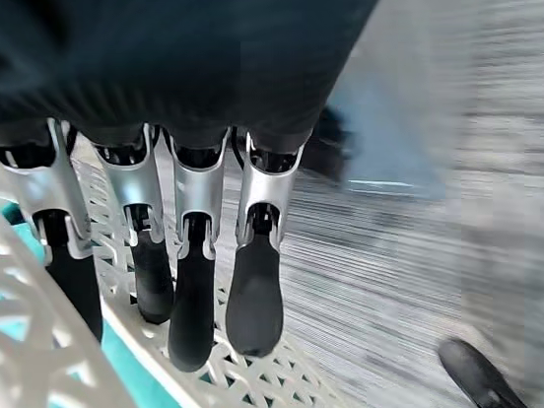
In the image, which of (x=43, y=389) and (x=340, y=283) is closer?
(x=43, y=389)

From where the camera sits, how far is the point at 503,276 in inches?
20.39

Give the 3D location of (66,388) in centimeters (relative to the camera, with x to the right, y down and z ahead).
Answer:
(-4.5, 4.1, 6.4)

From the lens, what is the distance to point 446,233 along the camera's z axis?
0.552 metres

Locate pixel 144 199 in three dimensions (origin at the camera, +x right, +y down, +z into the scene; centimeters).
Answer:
(-5.1, -0.2, 12.3)

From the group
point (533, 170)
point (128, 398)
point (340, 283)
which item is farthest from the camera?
point (340, 283)

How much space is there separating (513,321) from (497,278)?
73mm

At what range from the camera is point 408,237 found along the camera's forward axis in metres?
0.584

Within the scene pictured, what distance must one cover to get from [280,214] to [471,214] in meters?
0.528

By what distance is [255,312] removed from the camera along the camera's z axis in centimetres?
10.8

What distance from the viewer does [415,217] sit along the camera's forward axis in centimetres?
57.5

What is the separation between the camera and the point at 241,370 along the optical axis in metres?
0.133

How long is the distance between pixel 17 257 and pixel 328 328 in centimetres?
70.2

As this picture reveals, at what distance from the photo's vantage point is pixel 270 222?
0.372 ft

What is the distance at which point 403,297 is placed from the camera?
60.2 centimetres

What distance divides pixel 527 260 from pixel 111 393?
2.007ft

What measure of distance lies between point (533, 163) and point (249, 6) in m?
0.567

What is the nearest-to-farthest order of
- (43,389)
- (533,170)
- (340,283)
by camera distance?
(43,389) < (533,170) < (340,283)

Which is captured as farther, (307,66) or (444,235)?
(444,235)

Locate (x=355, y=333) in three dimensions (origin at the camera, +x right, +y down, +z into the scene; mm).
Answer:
(181, 282, 667)

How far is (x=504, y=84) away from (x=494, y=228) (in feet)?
0.716

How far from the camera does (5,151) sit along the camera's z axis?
81 mm
